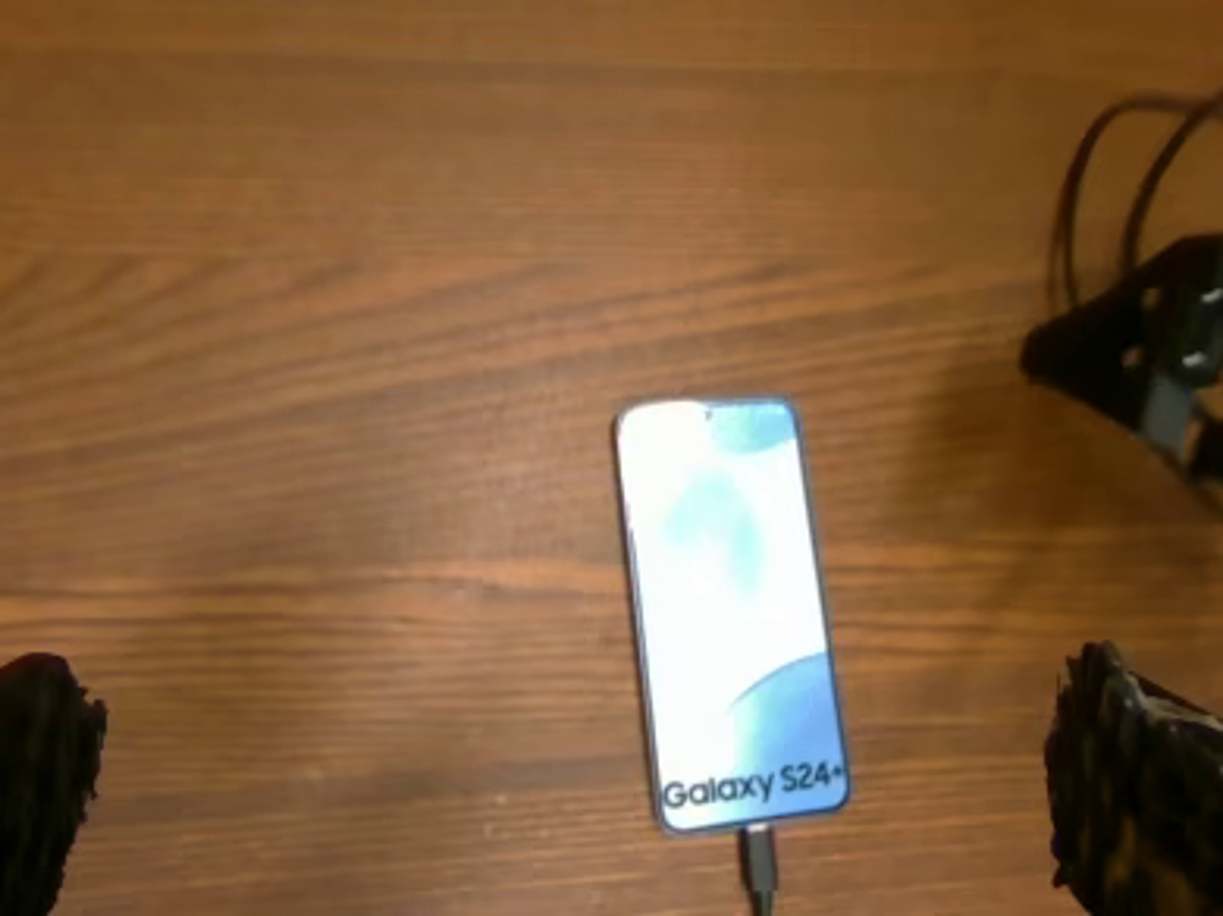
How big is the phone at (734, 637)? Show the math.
True size ~ 15.8 cm
Opposite edges: (708, 399), (755, 820)
Apparent size = sqrt((755 - 708)**2 + (820 - 399)**2) = 424 px
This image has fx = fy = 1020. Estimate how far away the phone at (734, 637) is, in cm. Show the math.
Depth = focal length * true size / apparent size = 1020 * 15.8 / 424 = 38.0 cm
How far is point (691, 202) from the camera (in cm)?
43.9
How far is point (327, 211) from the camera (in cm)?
40.6
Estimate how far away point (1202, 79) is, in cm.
51.3
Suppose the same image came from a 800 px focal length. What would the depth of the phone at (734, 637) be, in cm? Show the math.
Depth = focal length * true size / apparent size = 800 * 15.8 / 424 = 29.8 cm
